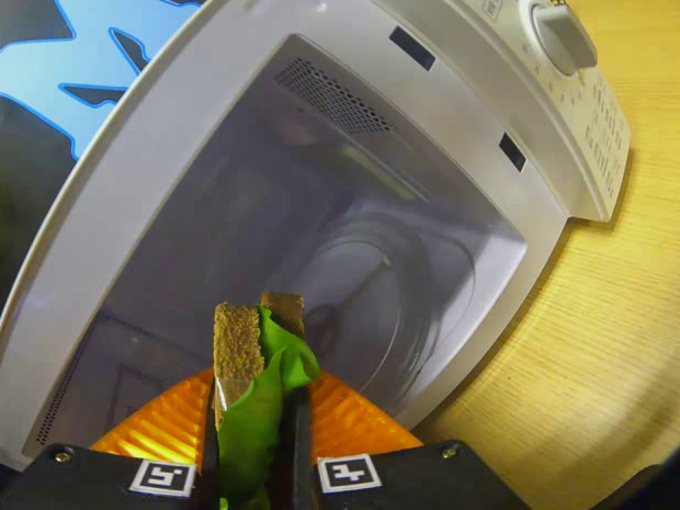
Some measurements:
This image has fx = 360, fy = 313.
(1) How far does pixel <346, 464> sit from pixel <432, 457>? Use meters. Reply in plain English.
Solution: The straight-line distance between pixel <432, 457> and pixel <346, 464> is 0.021 m.
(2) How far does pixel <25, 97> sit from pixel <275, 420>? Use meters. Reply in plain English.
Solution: The straight-line distance between pixel <275, 420> and pixel <25, 97> is 0.629 m.
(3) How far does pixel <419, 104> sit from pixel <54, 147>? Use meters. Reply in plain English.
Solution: The straight-line distance between pixel <54, 147> and pixel <419, 104> is 0.545 m.
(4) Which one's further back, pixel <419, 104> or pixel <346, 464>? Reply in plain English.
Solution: Between pixel <419, 104> and pixel <346, 464>, the one lying at greater depth is pixel <419, 104>.
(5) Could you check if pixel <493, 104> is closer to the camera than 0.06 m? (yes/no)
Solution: no
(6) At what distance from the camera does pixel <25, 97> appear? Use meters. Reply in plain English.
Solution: Pixel <25, 97> lies at roughly 0.348 m from the camera.
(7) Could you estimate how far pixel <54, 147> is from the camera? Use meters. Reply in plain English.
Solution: The depth of pixel <54, 147> is 0.398 m.
